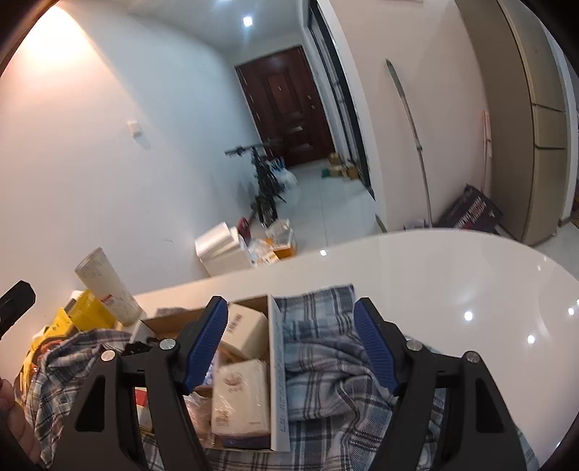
Tell me which of the cloth at (326, 366) and the white table at (452, 290) is more distant from the lens.

white table

So how far away from us is the spot at (260, 261) in this picture? Measure in feet. Just the number.

4.8

Range to the spot at (198, 152)? Measure in feet. Just the number.

5.3

How far does the cloth at (326, 366) sit from the white table at (452, 290)? Measure in feet. Just the number.

0.6

Check whether the distance from the camera to the spot at (437, 207) is below 2 feet.

No.

how far away is the spot at (341, 349) from the camera in this shot
Measure in feet. Just the number.

0.7

Is distance camera to the spot at (244, 127) smaller than 5.1 feet?

No.

What's the as-the-crow-flies distance from the spot at (377, 204) to the spot at (383, 142)? Measure in feet. Just the number.

1.9

